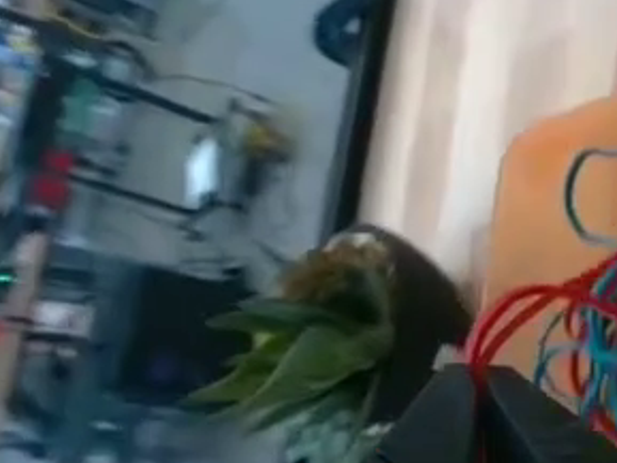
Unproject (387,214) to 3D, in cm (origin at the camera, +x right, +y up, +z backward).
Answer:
(5.2, 1.1, -44.4)

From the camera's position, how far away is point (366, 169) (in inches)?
19.20

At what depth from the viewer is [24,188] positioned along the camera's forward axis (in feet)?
11.062

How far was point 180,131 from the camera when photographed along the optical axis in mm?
3897

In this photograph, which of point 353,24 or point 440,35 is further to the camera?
point 353,24

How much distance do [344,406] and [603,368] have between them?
12.3 cm

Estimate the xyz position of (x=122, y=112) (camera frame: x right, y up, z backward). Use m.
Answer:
(-0.953, 0.623, -3.876)

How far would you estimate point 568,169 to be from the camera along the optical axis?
0.798ft

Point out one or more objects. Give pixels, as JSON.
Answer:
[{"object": "red band", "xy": [496, 325]}]

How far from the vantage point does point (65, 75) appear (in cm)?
326.5

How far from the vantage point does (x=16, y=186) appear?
3.249 metres

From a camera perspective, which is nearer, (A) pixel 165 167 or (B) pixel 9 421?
(B) pixel 9 421

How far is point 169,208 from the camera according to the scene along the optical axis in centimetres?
384.4

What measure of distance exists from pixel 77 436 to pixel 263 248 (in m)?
1.038

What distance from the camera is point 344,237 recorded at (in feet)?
1.114

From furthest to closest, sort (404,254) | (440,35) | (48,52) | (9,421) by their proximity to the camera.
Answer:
(48,52) > (9,421) > (440,35) > (404,254)

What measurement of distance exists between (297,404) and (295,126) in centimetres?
266.5

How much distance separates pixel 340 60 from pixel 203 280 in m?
2.244
